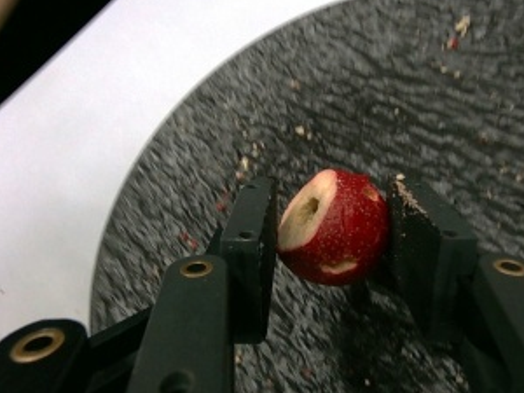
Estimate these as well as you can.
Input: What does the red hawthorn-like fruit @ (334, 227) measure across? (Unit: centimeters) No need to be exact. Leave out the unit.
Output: 3
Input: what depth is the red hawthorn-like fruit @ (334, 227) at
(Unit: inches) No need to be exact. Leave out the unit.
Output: 4
